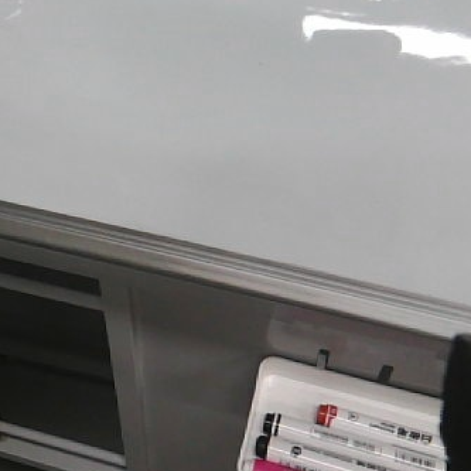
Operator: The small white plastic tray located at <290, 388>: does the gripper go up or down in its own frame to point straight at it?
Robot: down
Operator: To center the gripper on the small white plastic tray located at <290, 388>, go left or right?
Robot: right
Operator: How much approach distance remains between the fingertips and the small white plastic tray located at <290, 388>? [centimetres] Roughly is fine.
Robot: 28
